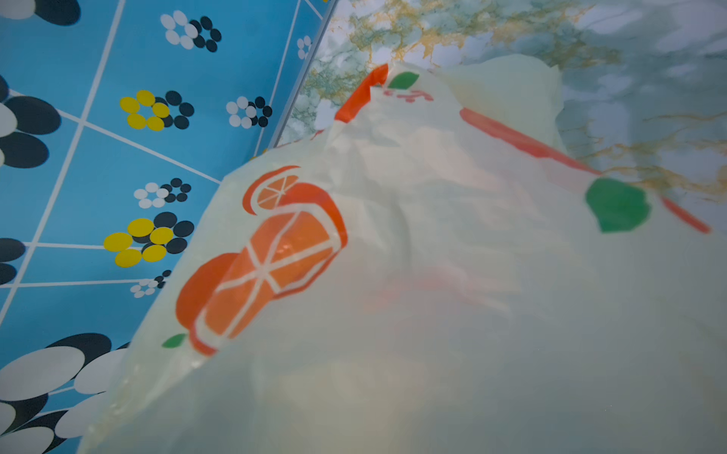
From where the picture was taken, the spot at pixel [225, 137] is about 0.401 meters away.
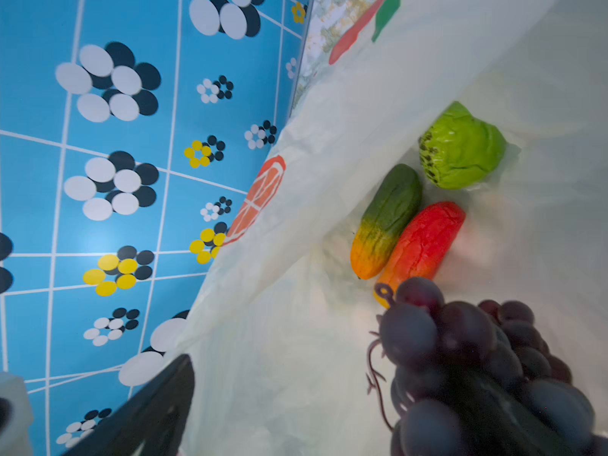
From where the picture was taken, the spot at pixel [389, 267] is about 0.253 meters away.
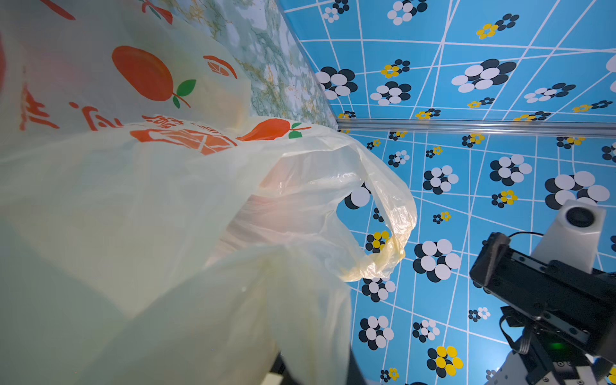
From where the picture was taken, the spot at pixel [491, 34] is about 0.481 meters away.
